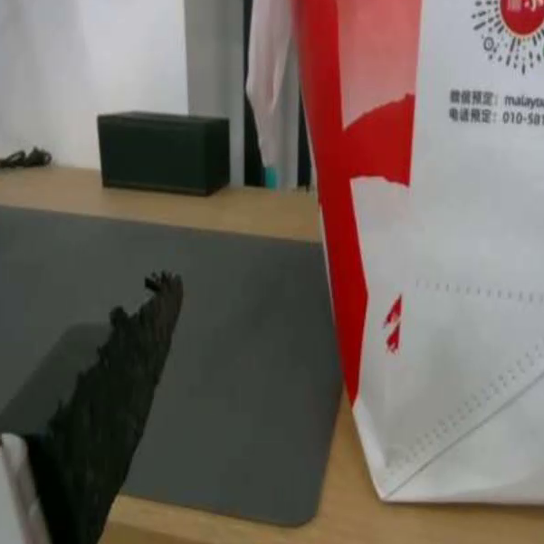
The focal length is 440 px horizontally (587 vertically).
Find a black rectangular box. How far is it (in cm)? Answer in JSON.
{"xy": [151, 151], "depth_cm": 77.3}
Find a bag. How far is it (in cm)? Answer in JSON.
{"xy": [525, 126], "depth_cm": 19.8}
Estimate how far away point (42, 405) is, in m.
0.073
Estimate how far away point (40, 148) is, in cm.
94.7
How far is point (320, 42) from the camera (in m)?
0.244
